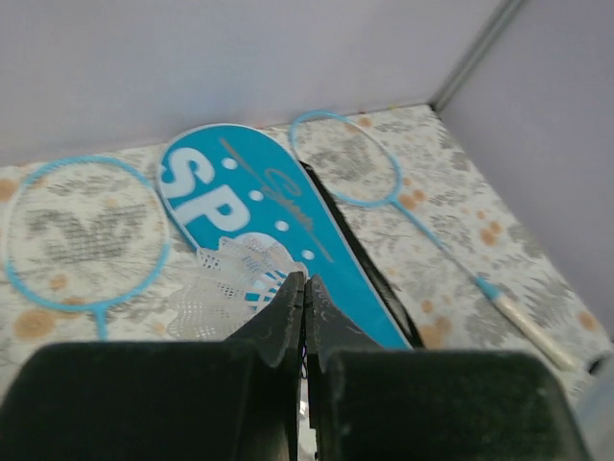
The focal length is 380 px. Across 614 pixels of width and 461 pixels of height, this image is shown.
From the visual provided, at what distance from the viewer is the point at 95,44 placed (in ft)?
1.477

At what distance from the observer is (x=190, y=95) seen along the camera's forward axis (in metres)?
0.583

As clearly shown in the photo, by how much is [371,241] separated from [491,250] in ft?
0.862

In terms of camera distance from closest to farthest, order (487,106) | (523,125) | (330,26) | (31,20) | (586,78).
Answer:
(31,20) < (330,26) < (586,78) < (523,125) < (487,106)

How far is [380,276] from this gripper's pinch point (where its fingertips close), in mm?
484

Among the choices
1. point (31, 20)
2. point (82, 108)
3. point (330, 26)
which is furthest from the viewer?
point (330, 26)

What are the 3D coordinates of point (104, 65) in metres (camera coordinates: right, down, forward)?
(-0.264, -0.217, 0.478)

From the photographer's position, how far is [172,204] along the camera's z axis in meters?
0.548

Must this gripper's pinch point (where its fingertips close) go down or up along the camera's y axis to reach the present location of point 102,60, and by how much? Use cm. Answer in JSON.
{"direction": "up", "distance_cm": 23.9}

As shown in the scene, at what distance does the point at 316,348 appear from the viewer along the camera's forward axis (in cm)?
7.7

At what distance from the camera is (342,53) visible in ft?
2.168

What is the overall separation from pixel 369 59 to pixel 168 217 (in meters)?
0.472

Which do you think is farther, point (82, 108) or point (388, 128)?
point (388, 128)

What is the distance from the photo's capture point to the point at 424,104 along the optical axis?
92.3cm

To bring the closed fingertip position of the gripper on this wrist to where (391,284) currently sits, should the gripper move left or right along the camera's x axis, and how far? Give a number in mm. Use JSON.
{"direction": "right", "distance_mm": 139}

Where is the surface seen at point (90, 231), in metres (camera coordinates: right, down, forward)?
(-0.299, -0.003, 0.509)

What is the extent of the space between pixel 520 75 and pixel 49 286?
0.917 m

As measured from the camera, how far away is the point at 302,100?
718 millimetres

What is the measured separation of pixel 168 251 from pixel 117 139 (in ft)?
0.691

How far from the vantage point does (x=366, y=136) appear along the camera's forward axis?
2.583 feet

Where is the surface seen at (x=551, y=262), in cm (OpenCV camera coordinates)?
(50.4, 5.9, 77.0)

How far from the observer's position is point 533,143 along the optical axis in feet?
2.584

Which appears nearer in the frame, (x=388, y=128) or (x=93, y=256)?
(x=93, y=256)

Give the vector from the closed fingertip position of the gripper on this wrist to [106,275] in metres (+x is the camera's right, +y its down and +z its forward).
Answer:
(-0.262, 0.034, 0.338)

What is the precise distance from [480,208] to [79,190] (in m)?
0.734

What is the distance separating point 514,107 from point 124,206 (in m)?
0.794
